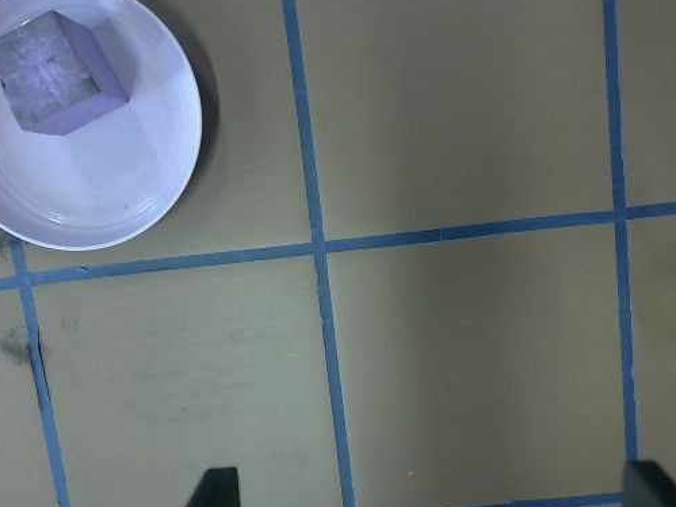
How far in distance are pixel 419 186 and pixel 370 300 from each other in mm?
100

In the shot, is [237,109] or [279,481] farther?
[279,481]

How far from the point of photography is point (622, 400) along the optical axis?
50.6 cm

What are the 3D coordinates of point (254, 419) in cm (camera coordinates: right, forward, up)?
(-7.0, 53.1, -13.9)

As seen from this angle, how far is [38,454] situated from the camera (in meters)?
0.548

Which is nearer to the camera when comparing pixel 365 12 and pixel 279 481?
pixel 365 12

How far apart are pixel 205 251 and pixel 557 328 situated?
29.3 cm

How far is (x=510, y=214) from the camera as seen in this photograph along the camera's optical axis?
492 mm

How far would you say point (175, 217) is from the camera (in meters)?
0.511

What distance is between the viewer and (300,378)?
52.3cm

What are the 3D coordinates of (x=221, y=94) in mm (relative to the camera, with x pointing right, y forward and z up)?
(-90, 495, 124)

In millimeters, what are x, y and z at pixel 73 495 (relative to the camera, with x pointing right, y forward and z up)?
(-225, 551, -206)

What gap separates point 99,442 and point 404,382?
0.858 ft

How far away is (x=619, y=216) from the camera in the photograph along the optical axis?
48.5 centimetres

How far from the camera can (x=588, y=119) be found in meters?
0.477

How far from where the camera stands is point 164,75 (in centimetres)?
48.9

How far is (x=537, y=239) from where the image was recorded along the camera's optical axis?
49.3 centimetres

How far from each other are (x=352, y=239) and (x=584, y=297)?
194 millimetres

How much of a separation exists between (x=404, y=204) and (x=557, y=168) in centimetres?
12.4

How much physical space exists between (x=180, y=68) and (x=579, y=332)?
37.6 centimetres
